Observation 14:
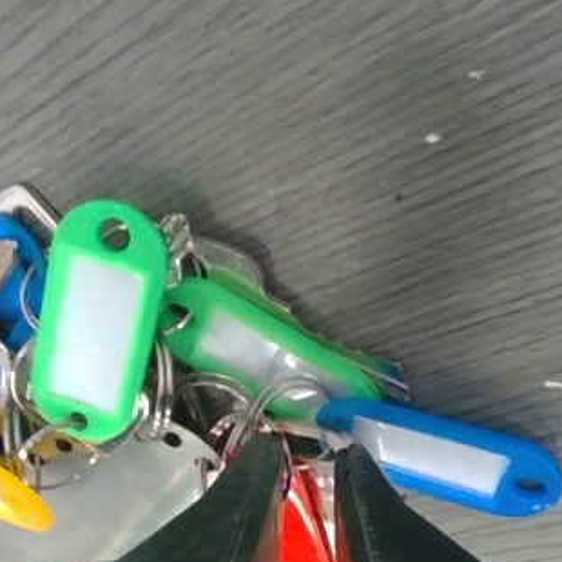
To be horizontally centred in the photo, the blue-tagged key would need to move left.
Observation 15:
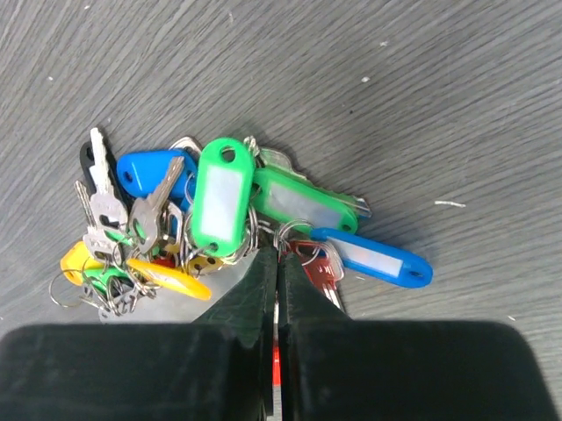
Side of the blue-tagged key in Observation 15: right.
